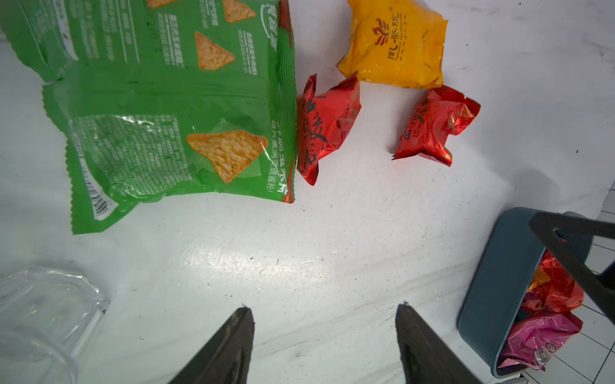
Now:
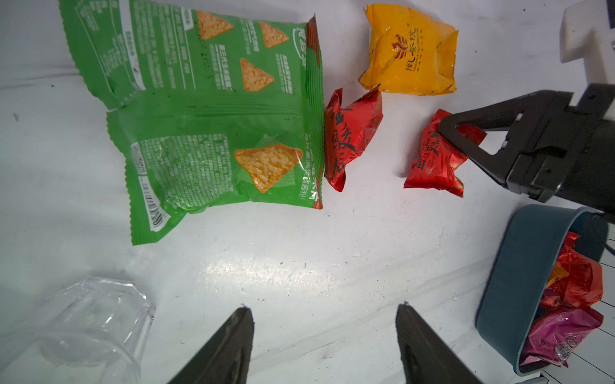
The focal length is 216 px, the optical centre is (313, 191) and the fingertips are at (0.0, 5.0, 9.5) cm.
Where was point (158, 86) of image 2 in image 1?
[93, 56]
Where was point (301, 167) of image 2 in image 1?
[267, 157]
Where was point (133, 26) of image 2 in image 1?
out of view
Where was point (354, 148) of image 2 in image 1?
[326, 139]
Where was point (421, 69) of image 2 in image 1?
[404, 58]
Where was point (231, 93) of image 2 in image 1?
[183, 70]
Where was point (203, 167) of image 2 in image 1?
[151, 152]
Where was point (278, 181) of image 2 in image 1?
[242, 171]
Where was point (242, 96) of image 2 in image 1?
[196, 74]
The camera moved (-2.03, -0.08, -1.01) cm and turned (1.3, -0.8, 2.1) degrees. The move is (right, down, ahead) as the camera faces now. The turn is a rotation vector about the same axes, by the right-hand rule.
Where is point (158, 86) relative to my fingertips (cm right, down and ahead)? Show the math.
Same point in image 1: (93, 56)
Lens distortion: small
Without the rotation = (93, 56) rotated by (-1.3, 0.8, -2.1) degrees = (97, 72)
Disparity in x = 97 - 158 = -61 px
Pixels from centre = 97 - 313 = -216 px
Depth = (focal length * move right - pixels from centre * move ahead) / disparity = (216 * (-2.03) - (-216) * (-1.01)) / (-61) = (-438.48 - 218.16) / (-61) = -656.64 / (-61) = 10.8 cm
Right of the camera ≈ -7.8 cm
Down from the camera ≈ -5.0 cm
Offset = (right, down, depth) - fingertips = (-7.8, -5.0, 10.8) - (0.0, 5.0, 9.5) = (-7.8, -10.0, 1.3) cm
Between the fingers? no
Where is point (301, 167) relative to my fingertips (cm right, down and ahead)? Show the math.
Same point in image 1: (267, 157)
Lens distortion: small
Without the rotation = (267, 157) rotated by (-1.3, 0.8, -2.1) degrees = (269, 164)
Disparity in x = 269 - 301 = -32 px
Pixels from centre = 269 - 313 = -44 px
Depth = (focal length * move right - pixels from centre * move ahead) / disparity = (216 * (-2.03) - (-44) * (-1.01)) / (-32) = (-438.48 - 44.44) / (-32) = -482.92 / (-32) = 15.1 cm
Right of the camera = (x - centre x) * depth / focal length = (301 - 313) * 15.1 / 216 = -0.8 cm
Down from the camera = (y - centre y) * depth / focal length = (167 - 191) * 15.1 / 216 = -1.7 cm
Offset = (right, down, depth) - fingertips = (-0.8, -1.7, 15.1) - (0.0, 5.0, 9.5) = (-0.8, -6.7, 5.6) cm
Between the fingers? no
